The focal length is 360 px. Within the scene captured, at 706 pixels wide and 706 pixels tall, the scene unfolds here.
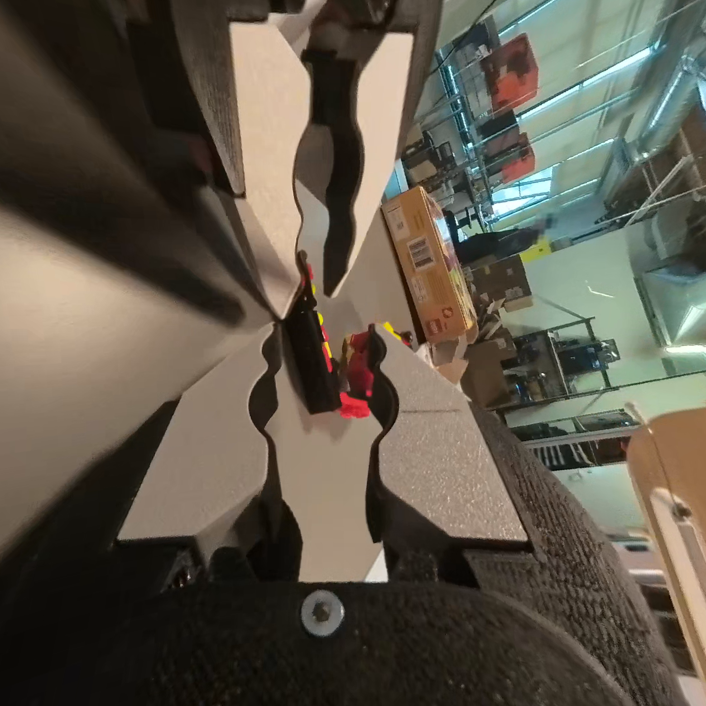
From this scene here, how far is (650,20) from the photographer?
12.906ft

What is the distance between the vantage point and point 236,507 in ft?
0.217

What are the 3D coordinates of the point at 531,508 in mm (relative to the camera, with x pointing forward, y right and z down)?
(70, 33, 29)

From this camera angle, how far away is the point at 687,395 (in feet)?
17.075

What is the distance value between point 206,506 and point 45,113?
0.118m

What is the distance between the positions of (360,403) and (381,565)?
9.1 centimetres

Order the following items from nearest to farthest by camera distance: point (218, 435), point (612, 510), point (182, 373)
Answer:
point (218, 435), point (182, 373), point (612, 510)

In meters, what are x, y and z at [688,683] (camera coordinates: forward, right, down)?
(1.150, 0.985, 0.984)

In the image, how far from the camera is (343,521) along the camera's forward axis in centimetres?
17.9

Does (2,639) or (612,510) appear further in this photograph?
(612,510)

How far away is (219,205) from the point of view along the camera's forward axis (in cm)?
15.7

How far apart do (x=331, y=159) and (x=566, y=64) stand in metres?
5.559

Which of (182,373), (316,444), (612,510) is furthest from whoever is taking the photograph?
(612,510)

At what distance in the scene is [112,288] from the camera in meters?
0.103

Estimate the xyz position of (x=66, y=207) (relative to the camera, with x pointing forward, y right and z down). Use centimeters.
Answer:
(9.7, -8.1, -4.1)

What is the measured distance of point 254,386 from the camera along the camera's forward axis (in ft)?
0.319

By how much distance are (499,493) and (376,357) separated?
58mm

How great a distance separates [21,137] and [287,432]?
12.8 cm

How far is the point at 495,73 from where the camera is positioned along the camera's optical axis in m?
3.259

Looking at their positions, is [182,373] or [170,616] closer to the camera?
[170,616]

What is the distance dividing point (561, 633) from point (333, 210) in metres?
0.147

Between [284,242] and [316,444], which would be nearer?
[284,242]

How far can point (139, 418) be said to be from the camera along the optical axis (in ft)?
0.326
